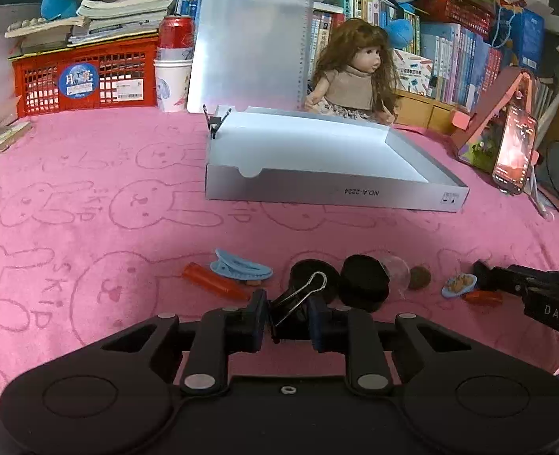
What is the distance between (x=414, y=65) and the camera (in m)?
0.565

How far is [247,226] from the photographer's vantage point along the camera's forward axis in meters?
0.238

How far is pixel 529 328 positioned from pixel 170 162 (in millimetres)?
401

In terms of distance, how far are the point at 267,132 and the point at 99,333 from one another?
35.5cm

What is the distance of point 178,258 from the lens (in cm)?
19.7

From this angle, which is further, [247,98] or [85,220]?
[247,98]

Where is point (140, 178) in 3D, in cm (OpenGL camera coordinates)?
(-14.2, 4.9, -27.6)

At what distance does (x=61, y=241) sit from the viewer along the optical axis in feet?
0.612

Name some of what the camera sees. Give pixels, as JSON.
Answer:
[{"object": "black binder clip", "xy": [290, 310]}]

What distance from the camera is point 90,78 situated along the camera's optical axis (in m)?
0.458

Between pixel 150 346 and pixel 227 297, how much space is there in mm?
104

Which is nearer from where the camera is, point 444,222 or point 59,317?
point 59,317

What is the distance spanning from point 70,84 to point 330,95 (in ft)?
1.808

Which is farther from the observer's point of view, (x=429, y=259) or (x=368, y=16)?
(x=368, y=16)

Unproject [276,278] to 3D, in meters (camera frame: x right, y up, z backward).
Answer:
(-0.002, -0.034, -0.196)

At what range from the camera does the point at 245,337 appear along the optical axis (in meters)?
0.095

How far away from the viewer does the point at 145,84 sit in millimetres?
491

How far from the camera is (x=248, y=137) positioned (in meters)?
0.393
